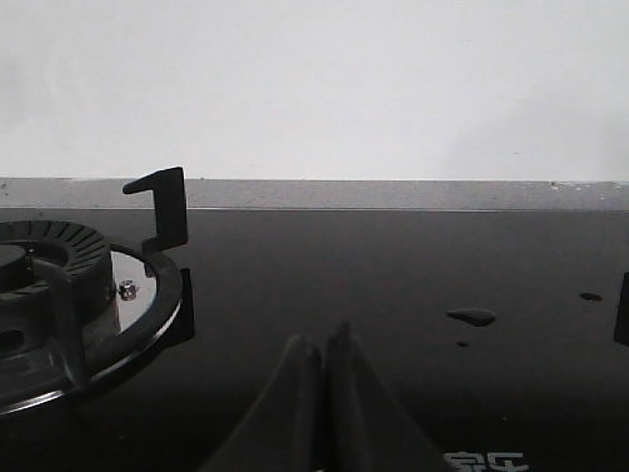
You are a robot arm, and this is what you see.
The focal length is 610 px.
ok so the point at (56,233) and the point at (580,202), which one is further away from the camera in this shot
The point at (580,202).

ok so the point at (21,304) and the point at (195,134), which one is further away from the camera in this shot
The point at (195,134).

From this vantage point, how far off is the point at (458,169)?
56.2 cm.

How far away from the viewer does the point at (11,87) sit?
54.1 cm.

What is the distance between the camera and the point at (397,59)?
52.7 cm.

